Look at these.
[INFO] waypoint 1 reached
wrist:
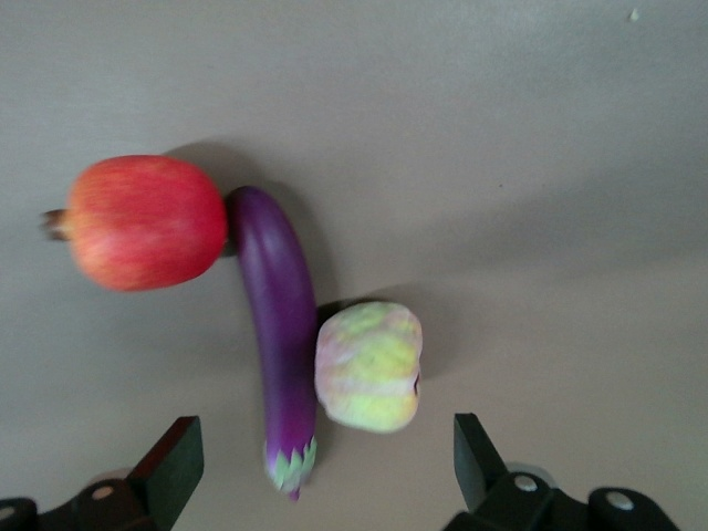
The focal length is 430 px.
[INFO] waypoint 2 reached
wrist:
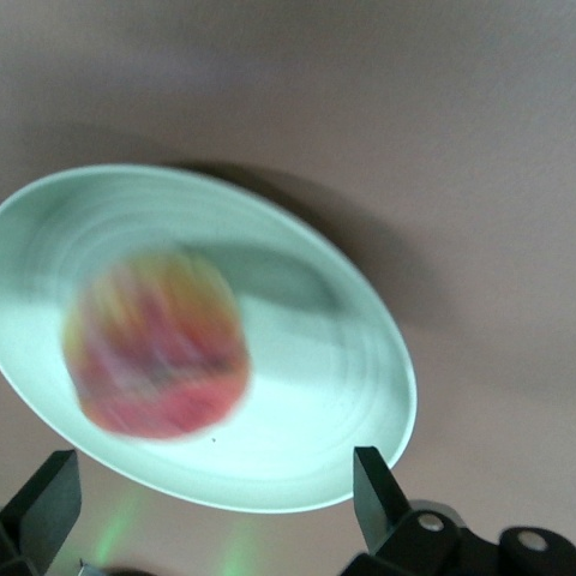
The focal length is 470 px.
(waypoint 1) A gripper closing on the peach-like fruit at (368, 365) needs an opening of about 6 centimeters.
